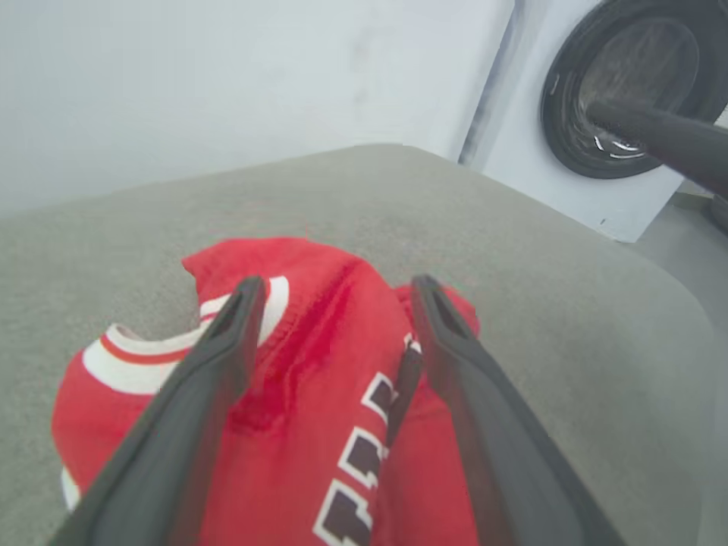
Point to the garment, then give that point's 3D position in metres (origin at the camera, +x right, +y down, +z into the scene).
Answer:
(315, 357), at (-0.018, 0.031, 0.138)

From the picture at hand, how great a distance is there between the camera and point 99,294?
0.724 ft

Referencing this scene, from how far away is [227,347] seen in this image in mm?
76

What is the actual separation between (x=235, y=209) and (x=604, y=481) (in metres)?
0.330

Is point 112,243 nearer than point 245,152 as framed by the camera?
Yes

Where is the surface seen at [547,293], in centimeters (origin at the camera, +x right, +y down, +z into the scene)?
(16.1, 1.8, 33.2)

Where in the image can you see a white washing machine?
[627,83]

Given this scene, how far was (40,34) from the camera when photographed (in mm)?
363

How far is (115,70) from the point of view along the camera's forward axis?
431mm

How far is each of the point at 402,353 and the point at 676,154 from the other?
0.580ft

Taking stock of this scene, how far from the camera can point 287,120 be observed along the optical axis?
0.648m

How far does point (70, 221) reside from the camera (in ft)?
0.900

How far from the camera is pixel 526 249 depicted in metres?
0.381

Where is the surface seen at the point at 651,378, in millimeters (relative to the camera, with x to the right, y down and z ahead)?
(227, 84, 296)

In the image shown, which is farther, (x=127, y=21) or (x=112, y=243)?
(x=127, y=21)

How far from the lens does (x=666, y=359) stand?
0.316 meters

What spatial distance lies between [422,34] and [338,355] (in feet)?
2.701

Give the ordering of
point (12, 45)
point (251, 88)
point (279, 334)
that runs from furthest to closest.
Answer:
1. point (251, 88)
2. point (12, 45)
3. point (279, 334)

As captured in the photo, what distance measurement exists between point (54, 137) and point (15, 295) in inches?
13.00
